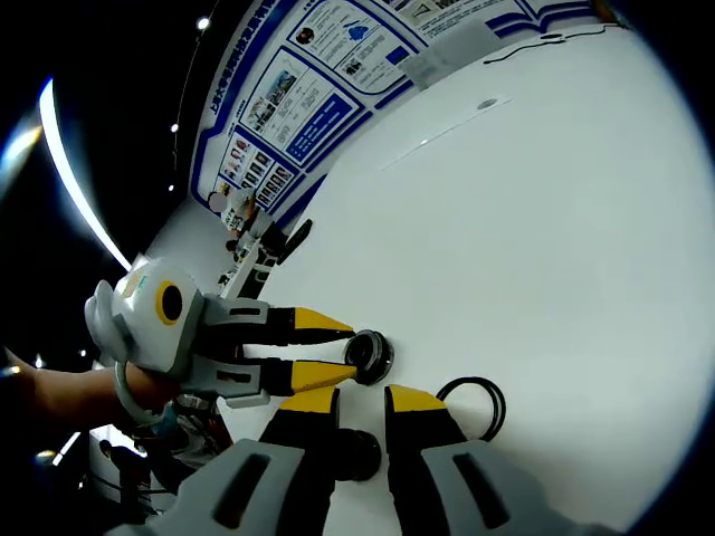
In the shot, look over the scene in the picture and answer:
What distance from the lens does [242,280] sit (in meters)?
1.816

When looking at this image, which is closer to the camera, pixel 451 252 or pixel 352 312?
pixel 451 252

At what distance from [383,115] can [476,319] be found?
7.344ft

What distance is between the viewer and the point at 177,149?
2343mm

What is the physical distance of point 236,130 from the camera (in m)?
2.163

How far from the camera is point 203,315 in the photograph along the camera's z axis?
15.6 centimetres

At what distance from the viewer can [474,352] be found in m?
0.128

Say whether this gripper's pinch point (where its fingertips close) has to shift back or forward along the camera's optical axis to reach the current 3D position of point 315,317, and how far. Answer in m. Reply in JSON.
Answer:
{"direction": "forward", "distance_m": 0.051}

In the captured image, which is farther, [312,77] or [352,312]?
[312,77]

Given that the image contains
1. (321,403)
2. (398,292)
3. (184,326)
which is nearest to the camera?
(321,403)

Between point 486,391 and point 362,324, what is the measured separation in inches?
5.44

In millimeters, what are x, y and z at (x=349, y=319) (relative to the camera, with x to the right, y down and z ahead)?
(-14, 45, 247)

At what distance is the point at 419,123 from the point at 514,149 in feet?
1.180

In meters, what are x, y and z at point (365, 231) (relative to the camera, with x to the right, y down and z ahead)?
(0.006, -0.066, 0.338)

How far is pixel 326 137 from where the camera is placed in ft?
6.993

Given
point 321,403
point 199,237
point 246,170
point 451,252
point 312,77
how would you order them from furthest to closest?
1. point 199,237
2. point 246,170
3. point 312,77
4. point 451,252
5. point 321,403

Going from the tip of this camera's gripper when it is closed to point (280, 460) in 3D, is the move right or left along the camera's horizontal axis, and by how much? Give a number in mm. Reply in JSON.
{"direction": "left", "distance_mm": 25}

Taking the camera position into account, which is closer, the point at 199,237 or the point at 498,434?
the point at 498,434

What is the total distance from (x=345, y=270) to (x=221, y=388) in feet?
0.723

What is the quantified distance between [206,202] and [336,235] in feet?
14.649

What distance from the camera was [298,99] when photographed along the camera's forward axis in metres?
1.770

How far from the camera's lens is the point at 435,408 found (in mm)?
81

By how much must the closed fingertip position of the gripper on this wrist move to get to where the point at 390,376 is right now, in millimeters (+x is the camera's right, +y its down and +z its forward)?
(17, 12, 40)

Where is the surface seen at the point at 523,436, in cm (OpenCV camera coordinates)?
(7.9, 7.8, 7.7)

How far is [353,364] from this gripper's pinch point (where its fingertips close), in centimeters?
4.8

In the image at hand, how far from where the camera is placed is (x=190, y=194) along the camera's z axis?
3.475m

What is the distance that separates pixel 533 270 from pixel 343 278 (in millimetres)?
230
